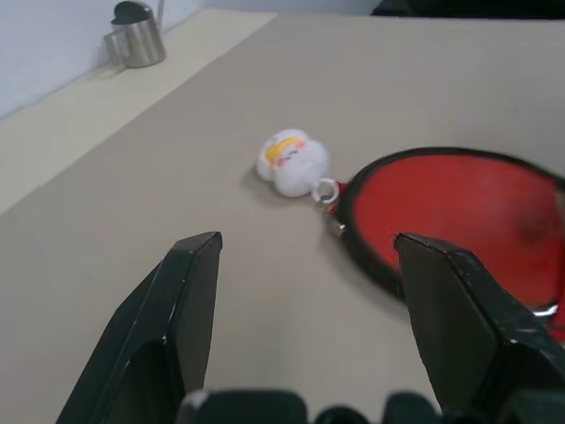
Prompt: In this picture, how far from the camera is the spot at (404, 152)? Measure in cm. Answer in a sentence.
Response: The camera sees the spot at (404, 152) at a depth of 33.1 cm.

Prompt: Compare the depth of the spot at (457, 310) and the spot at (442, 228). Which is farther? Answer in a sentence.
Response: In terms of distance to the camera, between the spot at (457, 310) and the spot at (442, 228) the larger belongs to the spot at (442, 228).

Prompt: Give me the depth of the spot at (229, 190). Measure in cm. Answer in a sentence.
Response: The distance from the camera to the spot at (229, 190) comes out to 33.4 cm.

Prompt: Is it more than 20 cm from the camera to the spot at (504, 304)? Yes or no?
Response: No.

Prompt: Guess how far the spot at (554, 201) is from the lens. Measure in cm. Answer in a sentence.
Response: The depth of the spot at (554, 201) is 27.7 cm.

Prompt: distance camera the spot at (549, 286)
Measure in cm. Answer in a sentence.
Response: The scene depth at the spot at (549, 286) is 22.5 cm.

